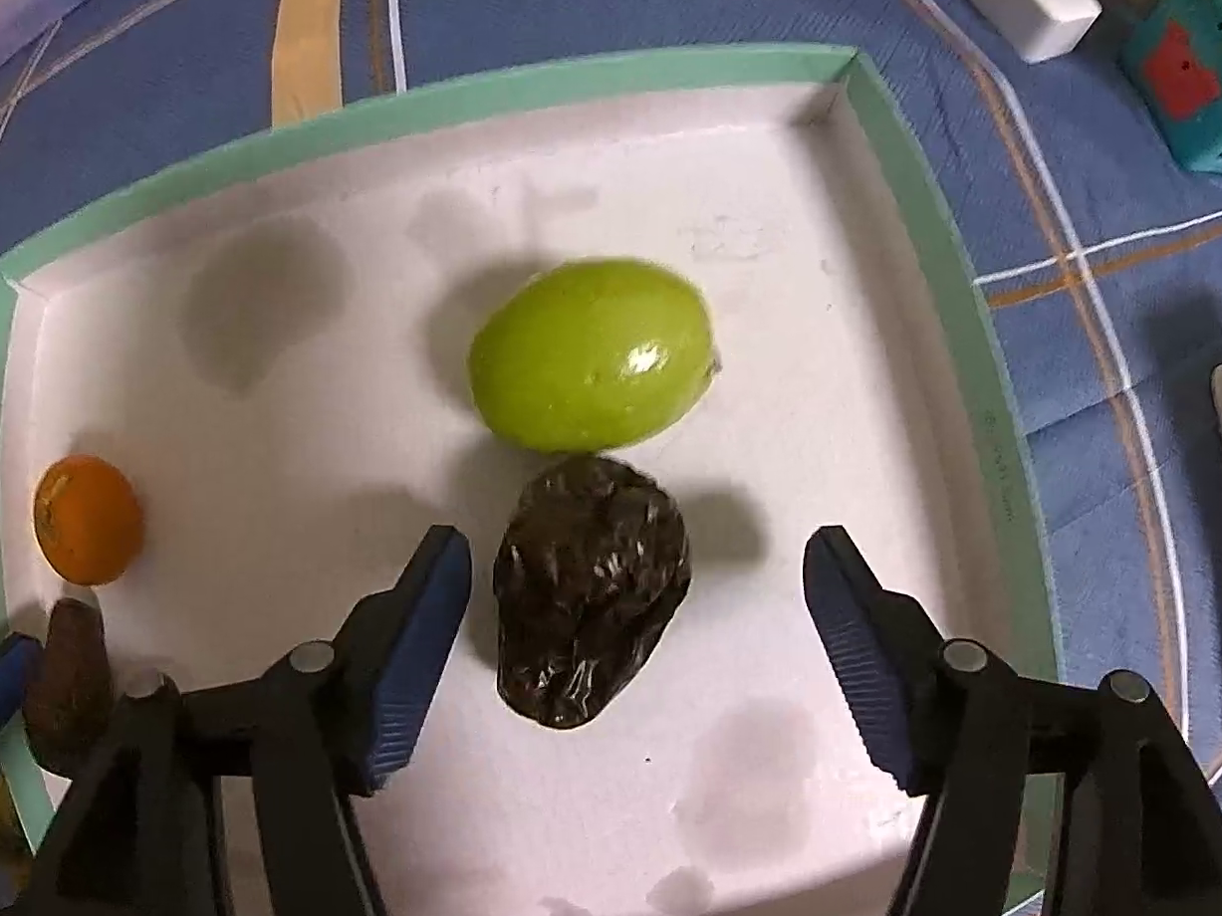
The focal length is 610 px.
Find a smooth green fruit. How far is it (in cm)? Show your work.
Pixel: (599, 352)
Edges: (469, 355), (713, 355)
Apparent span = 713 − 469 = 244 px
True span ≈ 4.7 cm
Depth = focal length × true span / apparent span = 610 × 4.7 / 244 = 11.8 cm
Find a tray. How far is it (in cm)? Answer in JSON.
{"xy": [256, 326], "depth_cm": 14.2}
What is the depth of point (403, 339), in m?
0.14
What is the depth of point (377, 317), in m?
0.14
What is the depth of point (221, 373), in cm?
13.8
